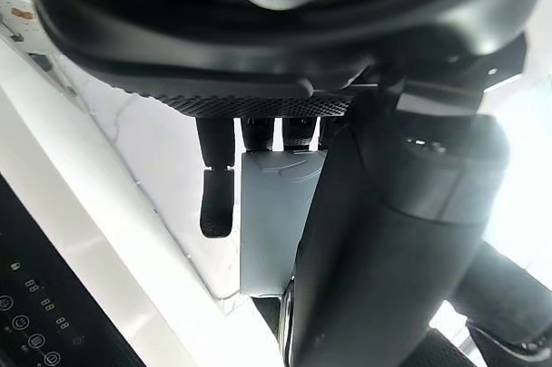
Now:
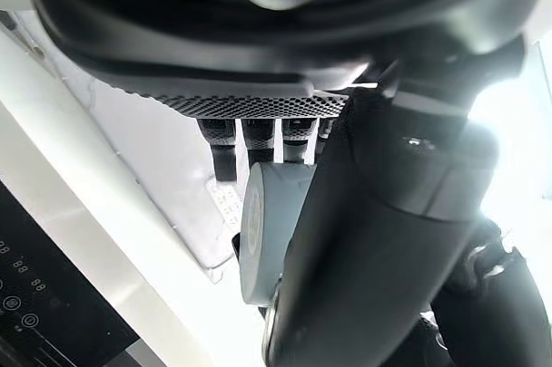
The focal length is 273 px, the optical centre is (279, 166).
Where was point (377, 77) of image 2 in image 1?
on the gripper
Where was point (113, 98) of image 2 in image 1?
[134, 128]
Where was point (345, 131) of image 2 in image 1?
on the gripper
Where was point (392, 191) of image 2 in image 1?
on the gripper
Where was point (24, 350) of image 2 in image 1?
out of view
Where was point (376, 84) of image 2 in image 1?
on the gripper
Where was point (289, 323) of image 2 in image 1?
on the gripper
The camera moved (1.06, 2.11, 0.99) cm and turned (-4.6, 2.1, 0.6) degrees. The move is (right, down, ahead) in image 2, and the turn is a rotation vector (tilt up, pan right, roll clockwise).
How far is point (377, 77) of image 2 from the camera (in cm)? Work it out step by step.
Same point in image 1: it moves with the camera, so can't triangulate
Estimated depth ≈ 5.8 cm
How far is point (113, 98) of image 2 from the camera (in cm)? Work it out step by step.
Same point in image 1: (134, 128)
Lens distortion: small
Corrected for the turn = (134, 128) rotated by (4.6, -2.1, -0.6) degrees = (118, 106)
Disparity in y = 106 − 98 = 8 px, too small to triangulate
Estimated depth ≈ 63.7 cm
